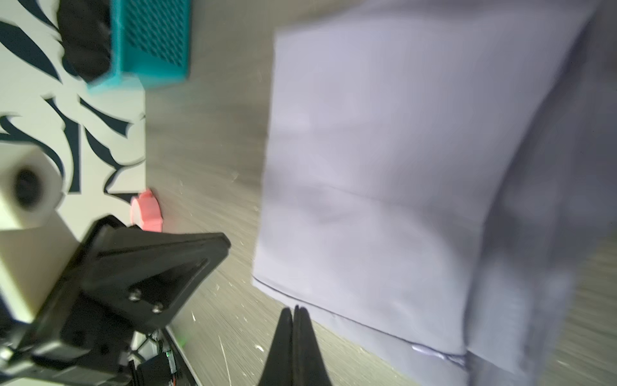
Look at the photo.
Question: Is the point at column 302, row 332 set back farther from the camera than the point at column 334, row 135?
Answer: Nope

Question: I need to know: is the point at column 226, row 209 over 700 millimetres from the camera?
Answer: Nope

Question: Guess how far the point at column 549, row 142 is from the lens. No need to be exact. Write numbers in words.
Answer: One hundred three millimetres

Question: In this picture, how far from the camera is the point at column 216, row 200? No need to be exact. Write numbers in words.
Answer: Three hundred thirty-seven millimetres

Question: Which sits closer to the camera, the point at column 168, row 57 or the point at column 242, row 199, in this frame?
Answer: The point at column 242, row 199

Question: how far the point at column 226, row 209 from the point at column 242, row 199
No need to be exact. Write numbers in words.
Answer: Forty-four millimetres

